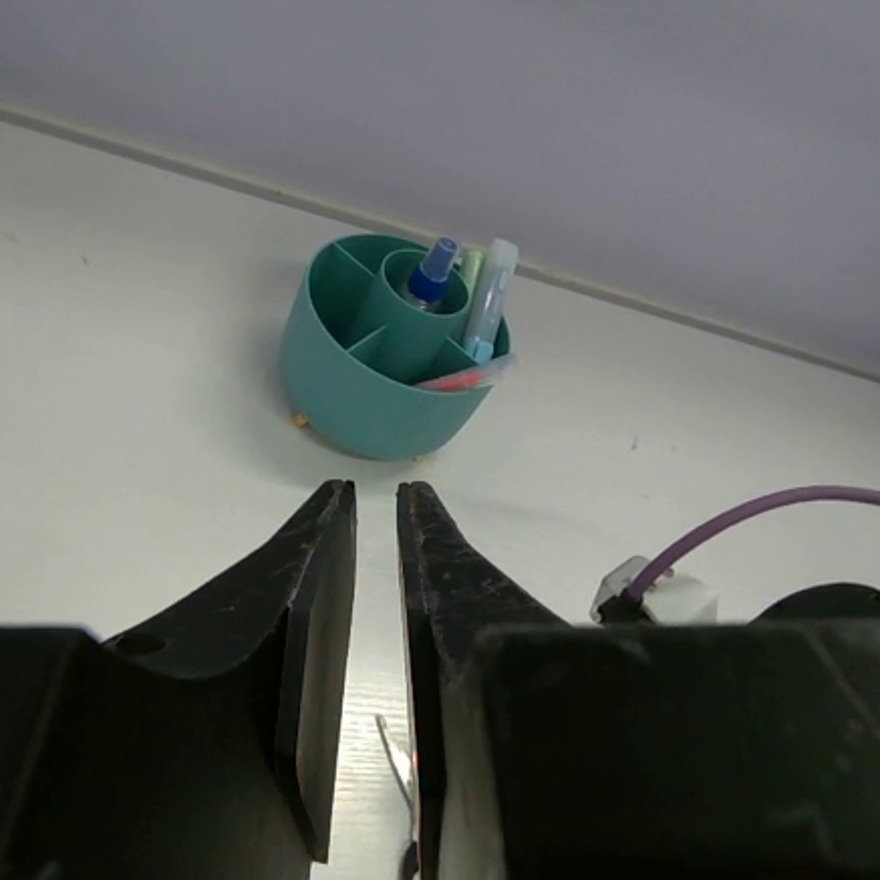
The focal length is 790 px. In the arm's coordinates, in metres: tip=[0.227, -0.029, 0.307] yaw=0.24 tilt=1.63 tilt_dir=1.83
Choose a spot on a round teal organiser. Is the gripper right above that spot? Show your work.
Round teal organiser: at (361, 345)
Spot straight below the gripper: (154, 862)
Offset right in the image ~ 0.063 m
Offset up in the image ~ 0.290 m
Image right, in the arm's axes = (cos(yaw), sin(yaw)) = (cos(0.24), sin(0.24)) = (0.971, 0.238)
Image up, in the arm's axes = (-sin(yaw), cos(yaw)) = (-0.238, 0.971)
Move = offset right * image right + offset up * image up = 0.063 * (0.971, 0.238) + 0.290 * (-0.238, 0.971) = (-0.008, 0.297) m
Goal = tip + move = (0.227, -0.029) + (-0.008, 0.297) = (0.219, 0.268) m
Distance to move = sqrt((-0.008)**2 + 0.297**2) = 0.297 m
Lined up (within 0.02 m)? 0.297 >= 0.02, so no
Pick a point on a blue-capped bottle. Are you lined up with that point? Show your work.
Blue-capped bottle: at (427, 284)
Spot straight below the gripper: (154, 862)
Offset right in the image ~ 0.092 m
Offset up in the image ~ 0.311 m
Image right, in the arm's axes = (cos(yaw), sin(yaw)) = (cos(0.24), sin(0.24)) = (0.971, 0.238)
Image up, in the arm's axes = (-sin(yaw), cos(yaw)) = (-0.238, 0.971)
Move = offset right * image right + offset up * image up = 0.092 * (0.971, 0.238) + 0.311 * (-0.238, 0.971) = (0.015, 0.324) m
Goal = tip + move = (0.227, -0.029) + (0.015, 0.324) = (0.242, 0.295) m
Distance to move = sqrt(0.015**2 + 0.324**2) = 0.324 m
Lined up (within 0.02 m)? 0.324 >= 0.02, so no
